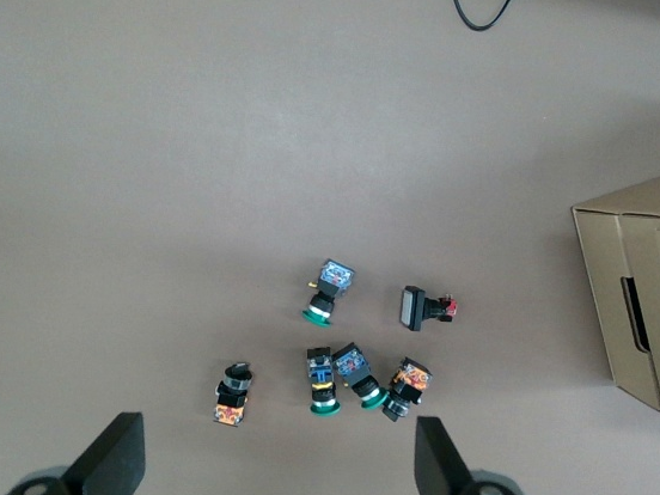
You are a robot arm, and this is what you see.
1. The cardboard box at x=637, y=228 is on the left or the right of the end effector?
Right, I think.
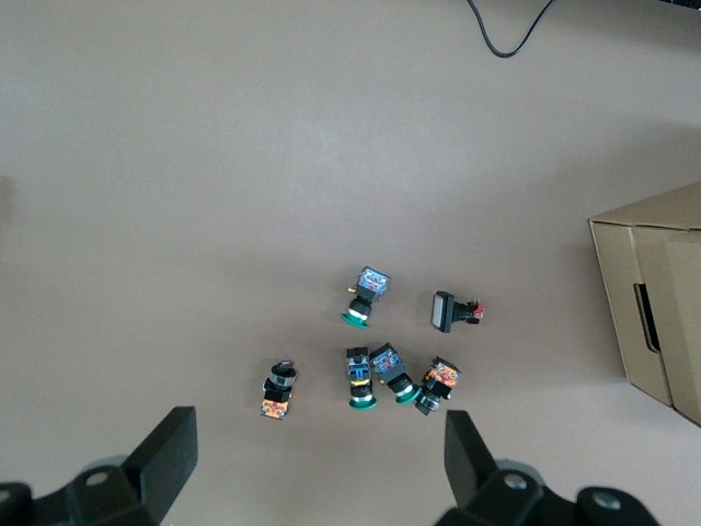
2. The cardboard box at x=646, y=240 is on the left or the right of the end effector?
Right, I think.
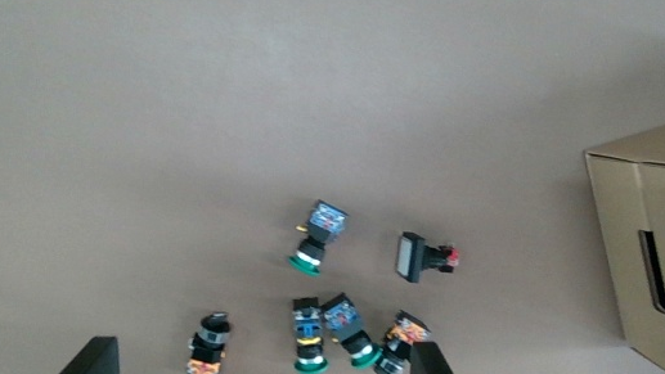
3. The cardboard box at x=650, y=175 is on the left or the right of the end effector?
Right, I think.
